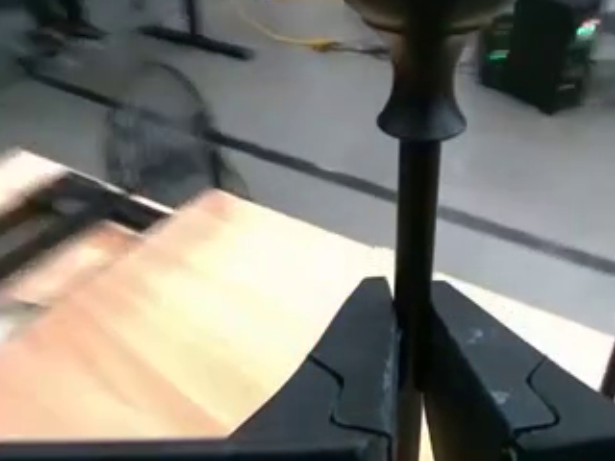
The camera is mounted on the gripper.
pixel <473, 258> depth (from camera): 188.7 centimeters
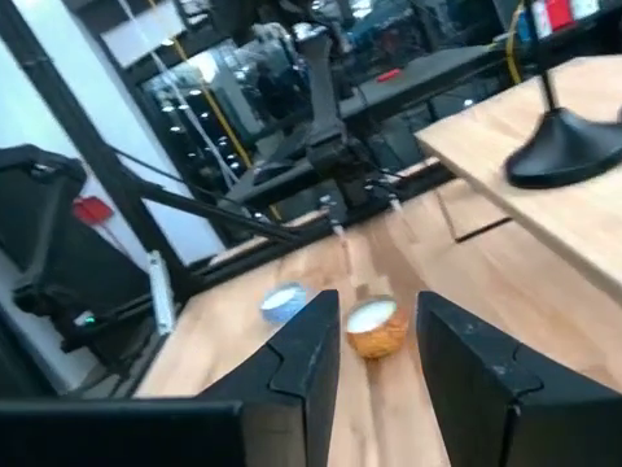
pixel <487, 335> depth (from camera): 7.5 centimeters
